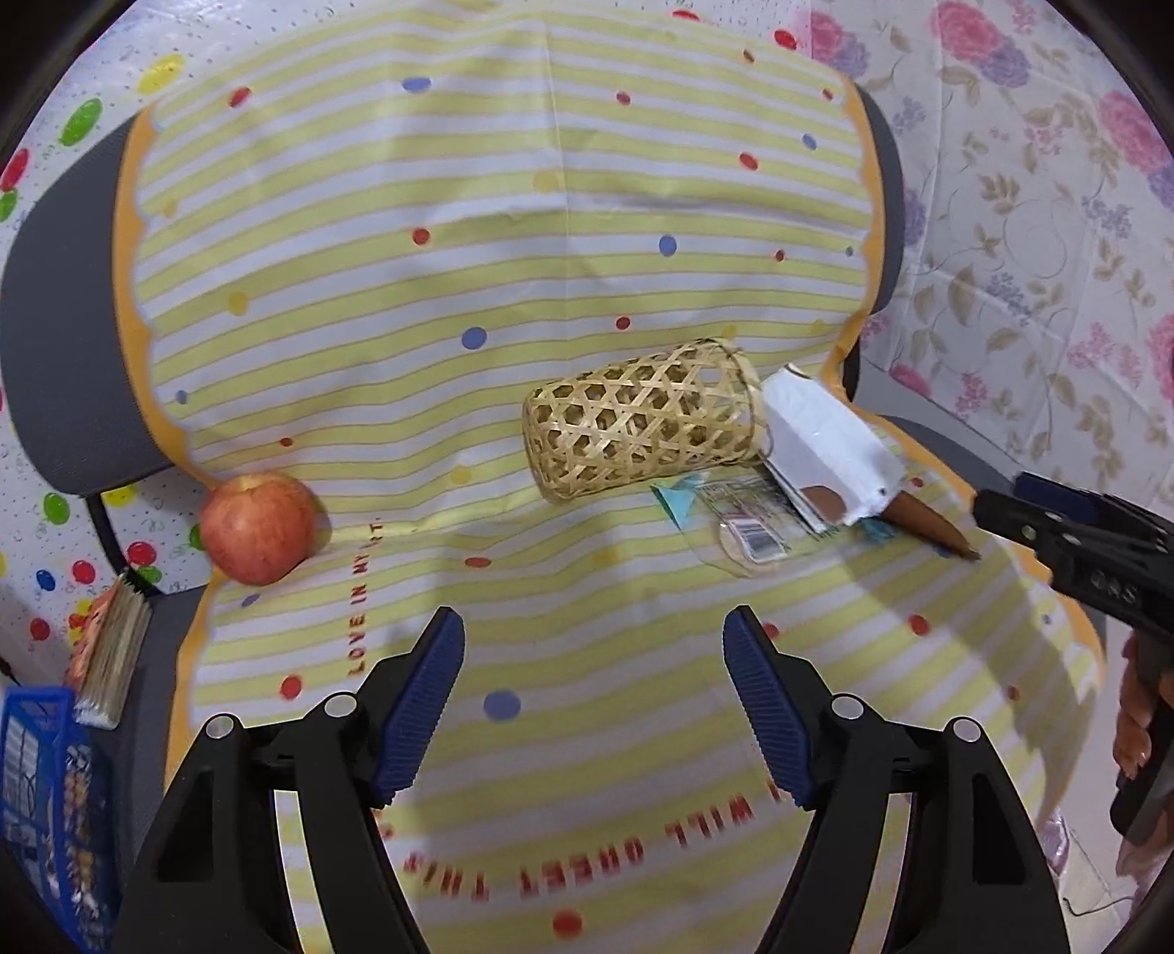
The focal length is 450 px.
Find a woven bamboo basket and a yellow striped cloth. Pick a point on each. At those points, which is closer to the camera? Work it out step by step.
Woven bamboo basket: at (682, 409), depth ≈ 24.7 cm
Yellow striped cloth: at (409, 216), depth ≈ 18.5 cm
Comparison: 18.5 < 24.7
Closer to the camera: yellow striped cloth
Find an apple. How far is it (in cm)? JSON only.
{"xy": [258, 521], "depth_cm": 21.6}
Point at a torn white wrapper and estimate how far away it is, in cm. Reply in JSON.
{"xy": [825, 455], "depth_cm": 26.7}
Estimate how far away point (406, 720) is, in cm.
7.6
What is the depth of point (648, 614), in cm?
20.7
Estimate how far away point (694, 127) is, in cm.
21.6
